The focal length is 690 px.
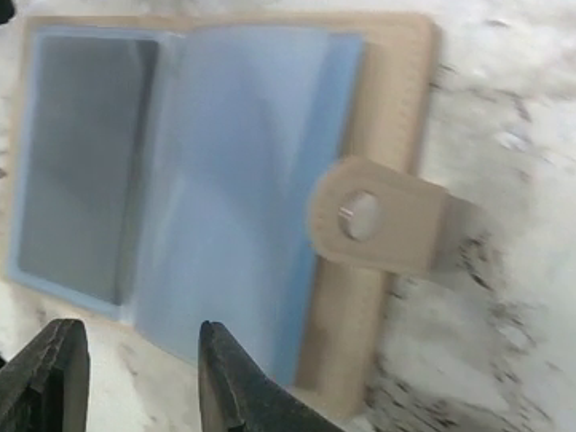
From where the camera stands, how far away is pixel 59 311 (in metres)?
0.25

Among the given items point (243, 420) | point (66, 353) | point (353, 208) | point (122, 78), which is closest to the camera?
point (243, 420)

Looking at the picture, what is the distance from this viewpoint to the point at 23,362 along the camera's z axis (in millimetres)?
108

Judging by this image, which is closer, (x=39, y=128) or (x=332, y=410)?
(x=332, y=410)

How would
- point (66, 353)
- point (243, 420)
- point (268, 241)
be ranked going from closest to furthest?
point (243, 420) → point (66, 353) → point (268, 241)

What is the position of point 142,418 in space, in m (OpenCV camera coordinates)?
(-0.049, 0.068, 0.226)

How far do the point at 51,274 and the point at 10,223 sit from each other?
0.096ft

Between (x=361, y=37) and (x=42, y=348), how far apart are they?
113mm

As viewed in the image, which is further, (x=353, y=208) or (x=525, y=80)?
(x=525, y=80)

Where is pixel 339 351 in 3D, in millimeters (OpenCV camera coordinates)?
(13, 36, 185)

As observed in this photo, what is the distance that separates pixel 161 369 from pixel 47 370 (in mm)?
121

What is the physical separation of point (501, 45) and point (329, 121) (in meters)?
0.04

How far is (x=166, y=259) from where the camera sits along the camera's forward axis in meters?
0.21

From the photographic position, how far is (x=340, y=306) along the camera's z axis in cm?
18.6

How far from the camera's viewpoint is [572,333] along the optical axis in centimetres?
16.3

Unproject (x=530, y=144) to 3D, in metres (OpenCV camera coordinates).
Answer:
(0.053, -0.016, 0.168)

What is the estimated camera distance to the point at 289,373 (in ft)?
0.60

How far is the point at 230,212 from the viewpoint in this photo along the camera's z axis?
0.20 metres

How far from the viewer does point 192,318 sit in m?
0.20

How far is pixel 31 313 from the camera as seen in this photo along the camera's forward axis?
256mm

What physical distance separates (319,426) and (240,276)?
0.11 m

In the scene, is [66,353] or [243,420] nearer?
[243,420]

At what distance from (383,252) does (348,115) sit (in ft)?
0.16
